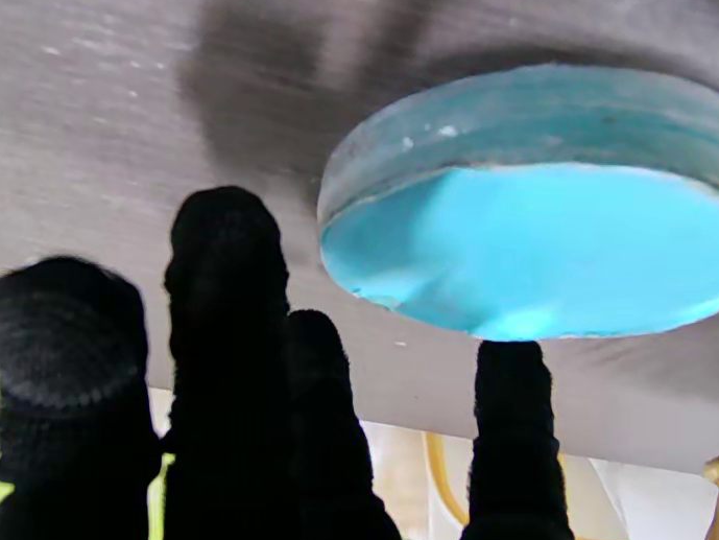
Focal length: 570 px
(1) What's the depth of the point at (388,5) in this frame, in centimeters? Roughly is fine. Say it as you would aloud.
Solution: Eight centimetres
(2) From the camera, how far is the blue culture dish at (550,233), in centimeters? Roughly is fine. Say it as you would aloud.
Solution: Ten centimetres
